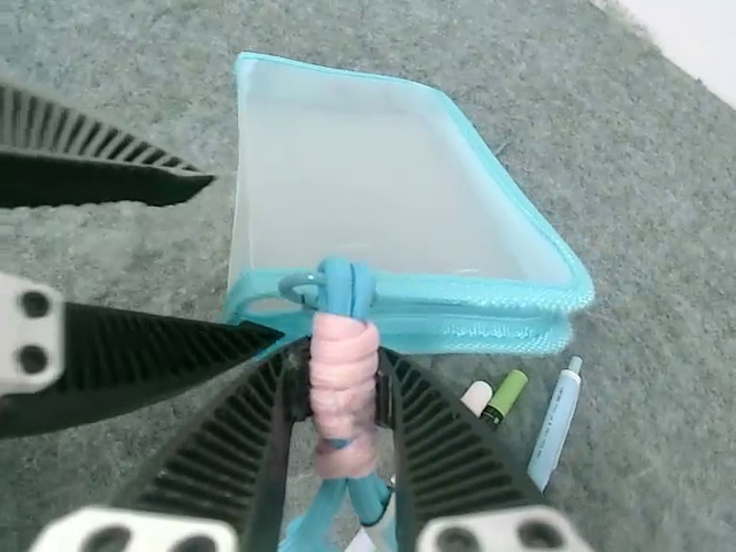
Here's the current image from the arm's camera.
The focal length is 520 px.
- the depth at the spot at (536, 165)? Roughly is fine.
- 13 inches
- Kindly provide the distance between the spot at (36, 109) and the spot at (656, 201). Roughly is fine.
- 13 inches
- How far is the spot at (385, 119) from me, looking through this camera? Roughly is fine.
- 12 inches
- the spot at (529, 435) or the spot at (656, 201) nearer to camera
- the spot at (529, 435)
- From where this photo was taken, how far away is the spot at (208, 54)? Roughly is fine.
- 12 inches
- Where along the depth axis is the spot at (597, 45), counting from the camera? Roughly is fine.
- 15 inches
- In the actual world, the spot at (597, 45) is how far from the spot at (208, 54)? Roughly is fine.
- 11 inches
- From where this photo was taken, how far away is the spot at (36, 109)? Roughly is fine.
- 5 inches
